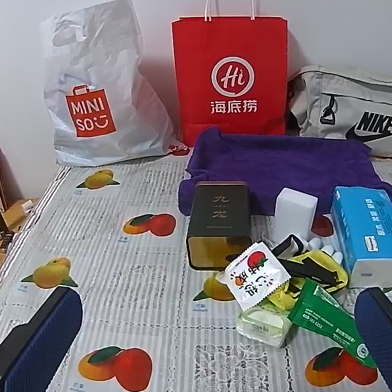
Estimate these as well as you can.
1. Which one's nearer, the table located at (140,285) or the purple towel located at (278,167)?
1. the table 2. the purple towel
1
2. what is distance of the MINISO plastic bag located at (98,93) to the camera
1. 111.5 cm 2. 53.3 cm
2
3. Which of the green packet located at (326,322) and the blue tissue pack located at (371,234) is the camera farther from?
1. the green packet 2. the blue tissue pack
2
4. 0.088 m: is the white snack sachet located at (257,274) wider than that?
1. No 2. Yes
1
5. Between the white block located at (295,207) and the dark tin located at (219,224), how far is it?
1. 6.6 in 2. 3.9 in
2
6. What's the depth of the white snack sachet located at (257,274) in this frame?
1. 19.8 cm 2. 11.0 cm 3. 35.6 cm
3
